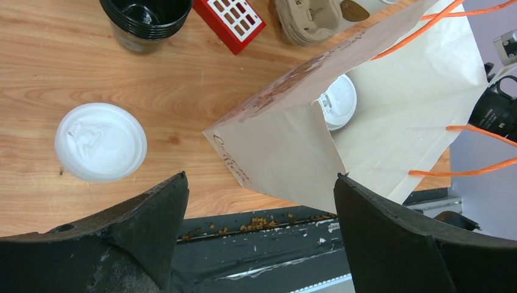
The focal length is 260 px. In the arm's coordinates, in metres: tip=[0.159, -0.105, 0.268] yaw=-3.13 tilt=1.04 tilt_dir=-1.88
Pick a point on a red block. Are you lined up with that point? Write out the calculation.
Red block: at (230, 16)
Going straight down, the gripper lands at: (175, 170)
Error right in the image ≈ 0.066 m
Error up in the image ≈ 0.230 m
Image right, in the arm's axes = (cos(yaw), sin(yaw)) = (cos(-3.13), sin(-3.13)) = (-1.000, -0.012)
Image up, in the arm's axes = (-sin(yaw), cos(yaw)) = (0.012, -1.000)
Move = error right × image right + error up × image up = 0.066 × (-1.000, -0.012) + 0.230 × (0.012, -1.000) = (-0.063, -0.231) m
New position = tip + move = (0.159, -0.105) + (-0.063, -0.231) = (0.096, -0.336) m
Distance to move = √((-0.063)² + (-0.231)²) = 0.239 m
Lined up (within 0.02 m)? 0.239 ≥ 0.02, so no
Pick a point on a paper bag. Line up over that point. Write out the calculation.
Paper bag: at (420, 85)
Going straight down, the gripper lands at: (175, 170)
Error right in the image ≈ 0.249 m
Error up in the image ≈ 0.108 m
Image right, in the arm's axes = (cos(yaw), sin(yaw)) = (cos(-3.13), sin(-3.13)) = (-1.000, -0.012)
Image up, in the arm's axes = (-sin(yaw), cos(yaw)) = (0.012, -1.000)
Move = error right × image right + error up × image up = 0.249 × (-1.000, -0.012) + 0.108 × (0.012, -1.000) = (-0.248, -0.111) m
New position = tip + move = (0.159, -0.105) + (-0.248, -0.111) = (-0.089, -0.216) m
Distance to move = √((-0.248)² + (-0.111)²) = 0.272 m
Lined up before moving (within 0.02 m)? 0.272 ≥ 0.02, so no
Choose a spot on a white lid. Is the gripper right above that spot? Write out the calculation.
White lid: at (101, 140)
Going straight down, the gripper lands at: (175, 170)
Error right in the image ≈ -0.092 m
Error up in the image ≈ 0.035 m
Image right, in the arm's axes = (cos(yaw), sin(yaw)) = (cos(-3.13), sin(-3.13)) = (-1.000, -0.012)
Image up, in the arm's axes = (-sin(yaw), cos(yaw)) = (0.012, -1.000)
Move = error right × image right + error up × image up = -0.092 × (-1.000, -0.012) + 0.035 × (0.012, -1.000) = (0.092, -0.034) m
New position = tip + move = (0.159, -0.105) + (0.092, -0.034) = (0.251, -0.139) m
Distance to move = √(0.092² + (-0.034)²) = 0.098 m
Lined up (within 0.02 m)? 0.098 ≥ 0.02, so no
